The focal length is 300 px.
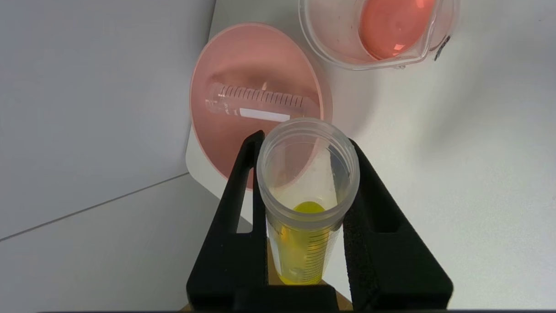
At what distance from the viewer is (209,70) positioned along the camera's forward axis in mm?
294

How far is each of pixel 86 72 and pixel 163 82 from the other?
0.088 metres

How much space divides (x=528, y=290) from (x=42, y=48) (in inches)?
17.53

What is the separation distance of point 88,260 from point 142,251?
0.314 feet

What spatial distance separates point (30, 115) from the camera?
25.0 centimetres

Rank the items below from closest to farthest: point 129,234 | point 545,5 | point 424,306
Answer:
point 424,306 → point 545,5 → point 129,234

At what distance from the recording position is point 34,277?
33.1cm

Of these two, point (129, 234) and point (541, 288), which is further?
point (129, 234)

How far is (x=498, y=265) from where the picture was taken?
255mm

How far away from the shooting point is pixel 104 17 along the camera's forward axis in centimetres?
25.7

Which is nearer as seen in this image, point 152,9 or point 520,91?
point 520,91

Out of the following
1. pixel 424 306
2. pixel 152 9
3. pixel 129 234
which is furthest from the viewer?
pixel 129 234

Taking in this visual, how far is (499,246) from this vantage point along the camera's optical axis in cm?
25.1

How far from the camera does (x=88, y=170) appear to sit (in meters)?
0.322

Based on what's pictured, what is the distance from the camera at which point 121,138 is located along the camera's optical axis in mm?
338

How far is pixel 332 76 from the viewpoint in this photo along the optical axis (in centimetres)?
29.5

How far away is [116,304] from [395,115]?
512mm

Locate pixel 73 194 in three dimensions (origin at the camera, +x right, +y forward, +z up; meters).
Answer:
(-0.226, 0.323, -0.042)

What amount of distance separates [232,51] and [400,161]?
0.192 m

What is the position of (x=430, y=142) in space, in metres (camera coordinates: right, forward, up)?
(0.134, 0.260, 0.013)

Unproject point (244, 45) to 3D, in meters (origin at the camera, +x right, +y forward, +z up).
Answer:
(-0.031, 0.276, 0.104)

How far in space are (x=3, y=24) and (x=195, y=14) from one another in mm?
175

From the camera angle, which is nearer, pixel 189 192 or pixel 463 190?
pixel 463 190
